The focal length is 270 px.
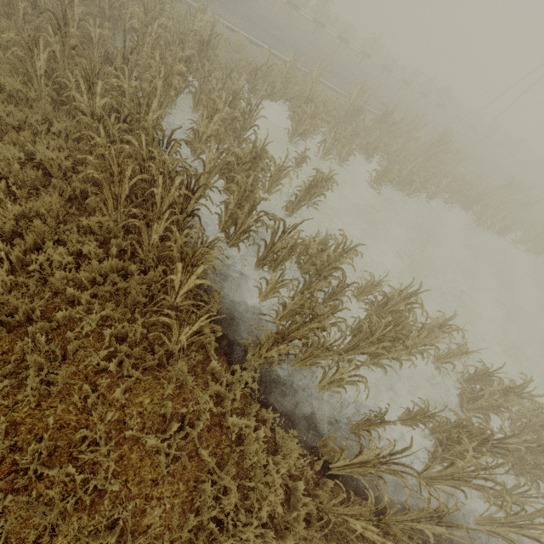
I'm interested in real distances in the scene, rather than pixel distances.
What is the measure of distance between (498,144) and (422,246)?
73.4 feet

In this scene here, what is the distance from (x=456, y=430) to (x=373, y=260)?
5452mm

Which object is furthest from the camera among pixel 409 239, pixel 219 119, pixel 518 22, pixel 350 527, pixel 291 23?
pixel 518 22

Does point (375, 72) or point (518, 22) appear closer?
point (375, 72)

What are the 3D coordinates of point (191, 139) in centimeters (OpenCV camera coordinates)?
(-212, -349, 717)

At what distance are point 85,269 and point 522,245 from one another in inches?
848

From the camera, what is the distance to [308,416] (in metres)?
5.18

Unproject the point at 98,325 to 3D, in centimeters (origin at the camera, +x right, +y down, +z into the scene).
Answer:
(-277, 85, 434)

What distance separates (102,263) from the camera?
4602 millimetres

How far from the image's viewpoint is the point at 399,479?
17.5 feet

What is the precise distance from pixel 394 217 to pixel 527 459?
352 inches

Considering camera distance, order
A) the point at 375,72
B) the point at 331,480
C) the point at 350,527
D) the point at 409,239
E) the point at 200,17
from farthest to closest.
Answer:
the point at 375,72
the point at 409,239
the point at 200,17
the point at 331,480
the point at 350,527

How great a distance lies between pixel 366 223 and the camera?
1075 centimetres

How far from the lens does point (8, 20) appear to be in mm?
6582

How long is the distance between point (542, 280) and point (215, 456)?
67.4 feet

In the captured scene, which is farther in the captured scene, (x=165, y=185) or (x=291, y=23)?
(x=291, y=23)

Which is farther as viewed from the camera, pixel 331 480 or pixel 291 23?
pixel 291 23

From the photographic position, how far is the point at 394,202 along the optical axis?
42.2 ft

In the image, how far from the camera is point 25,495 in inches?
123

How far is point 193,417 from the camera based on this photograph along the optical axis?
168 inches

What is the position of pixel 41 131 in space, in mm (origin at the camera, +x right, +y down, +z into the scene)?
(-4501, -2744, 5305)
